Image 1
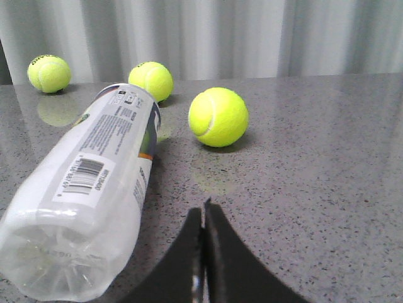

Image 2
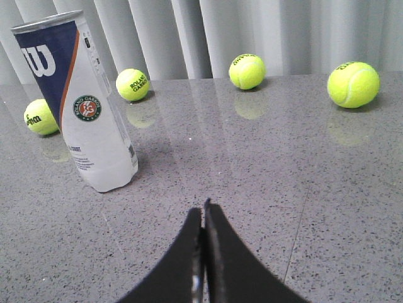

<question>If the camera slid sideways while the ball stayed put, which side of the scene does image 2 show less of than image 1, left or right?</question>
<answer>right</answer>
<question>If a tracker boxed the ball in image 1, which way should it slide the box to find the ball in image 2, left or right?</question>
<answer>right</answer>
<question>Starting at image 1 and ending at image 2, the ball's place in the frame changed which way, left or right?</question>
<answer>right</answer>
